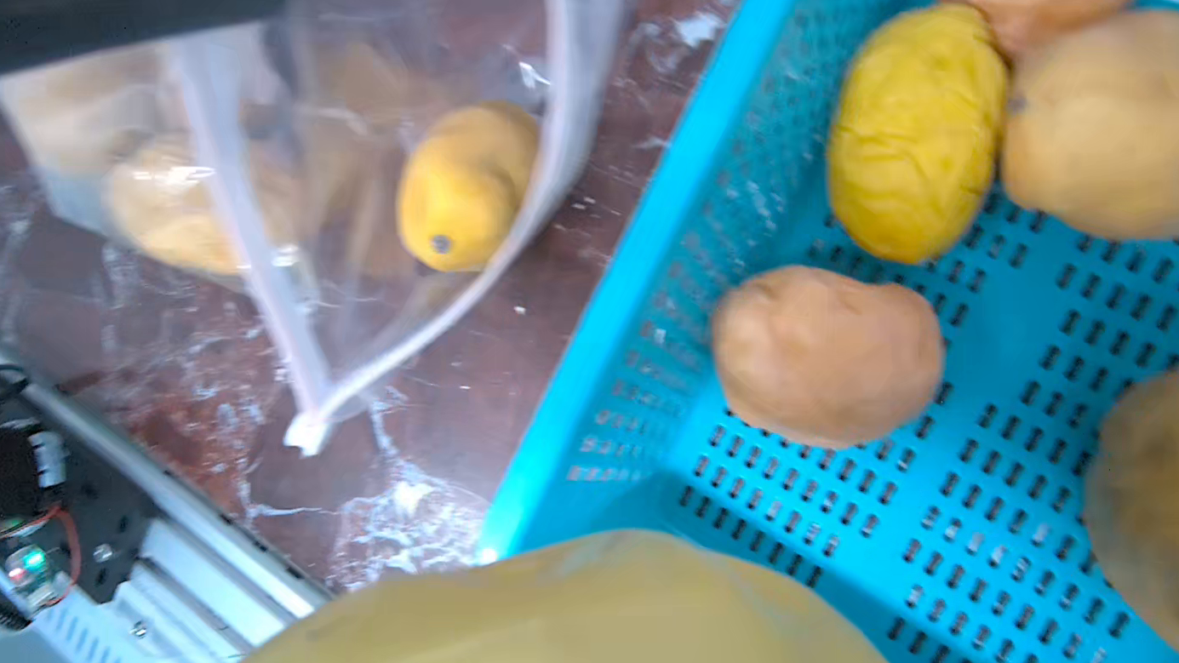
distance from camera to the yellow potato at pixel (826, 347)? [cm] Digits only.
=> 20.3
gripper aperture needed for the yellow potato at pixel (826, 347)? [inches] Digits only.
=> 3.2
